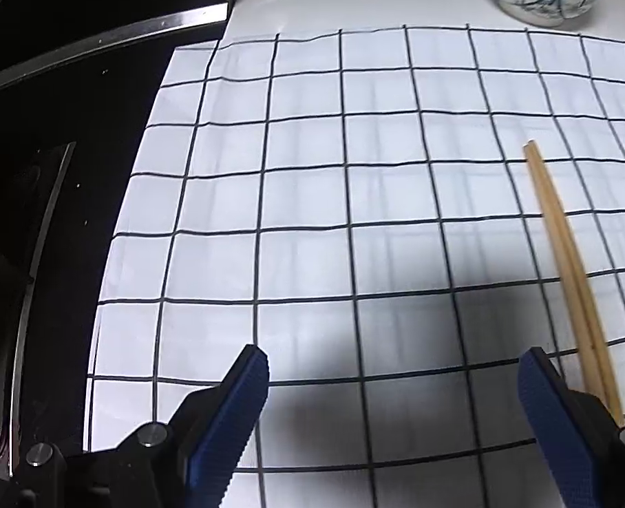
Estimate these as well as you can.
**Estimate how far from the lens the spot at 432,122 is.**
24 centimetres

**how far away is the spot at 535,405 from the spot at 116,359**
18 centimetres

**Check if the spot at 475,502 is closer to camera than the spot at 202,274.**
Yes

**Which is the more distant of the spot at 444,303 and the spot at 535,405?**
The spot at 444,303

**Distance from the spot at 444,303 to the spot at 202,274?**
12 centimetres

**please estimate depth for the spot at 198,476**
7 centimetres

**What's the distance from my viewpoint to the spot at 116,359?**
19 centimetres

